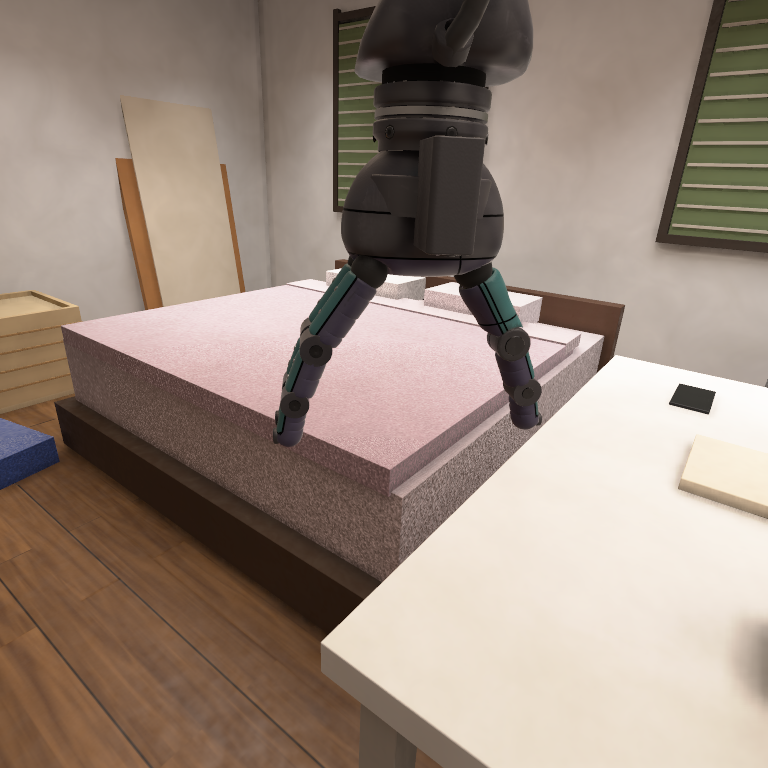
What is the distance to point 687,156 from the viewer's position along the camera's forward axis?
2.698 meters

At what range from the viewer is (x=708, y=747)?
0.435 m

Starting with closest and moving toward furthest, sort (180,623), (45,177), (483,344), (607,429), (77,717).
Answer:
(607,429)
(77,717)
(180,623)
(483,344)
(45,177)

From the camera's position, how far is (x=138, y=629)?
4.785ft

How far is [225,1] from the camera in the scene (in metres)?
3.906

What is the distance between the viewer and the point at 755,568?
646 millimetres

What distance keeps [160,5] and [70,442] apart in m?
3.230

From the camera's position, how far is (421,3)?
0.129 m

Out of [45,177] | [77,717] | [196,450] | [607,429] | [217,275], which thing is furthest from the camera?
[217,275]

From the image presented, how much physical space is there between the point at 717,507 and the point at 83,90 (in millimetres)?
4173

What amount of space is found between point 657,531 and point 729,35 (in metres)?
2.880

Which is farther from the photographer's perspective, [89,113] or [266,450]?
[89,113]

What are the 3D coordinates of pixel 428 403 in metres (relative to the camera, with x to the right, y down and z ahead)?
(0.140, 0.061, 1.553)

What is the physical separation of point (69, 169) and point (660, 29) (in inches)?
145.47

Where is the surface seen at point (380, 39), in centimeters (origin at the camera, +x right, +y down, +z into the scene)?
(-0.1, -9.4, 13.5)

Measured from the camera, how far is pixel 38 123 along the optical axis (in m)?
3.152

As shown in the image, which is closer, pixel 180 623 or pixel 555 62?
pixel 180 623

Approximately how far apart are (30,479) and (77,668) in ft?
3.649

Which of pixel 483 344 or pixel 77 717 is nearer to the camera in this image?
pixel 77 717

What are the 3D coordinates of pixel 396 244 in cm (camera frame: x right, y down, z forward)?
(0.4, -4.5, 15.9)

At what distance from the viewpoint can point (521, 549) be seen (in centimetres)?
66.2

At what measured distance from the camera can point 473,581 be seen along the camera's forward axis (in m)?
0.605

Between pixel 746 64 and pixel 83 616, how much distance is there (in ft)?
11.889
